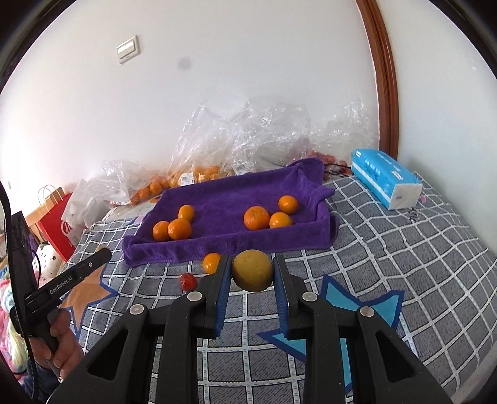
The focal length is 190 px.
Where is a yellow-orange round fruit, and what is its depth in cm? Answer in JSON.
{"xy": [252, 269], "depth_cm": 10.3}
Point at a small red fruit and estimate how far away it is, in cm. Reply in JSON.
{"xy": [188, 281], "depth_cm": 23.2}
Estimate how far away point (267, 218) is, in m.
0.301
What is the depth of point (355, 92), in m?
0.452
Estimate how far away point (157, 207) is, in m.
0.387
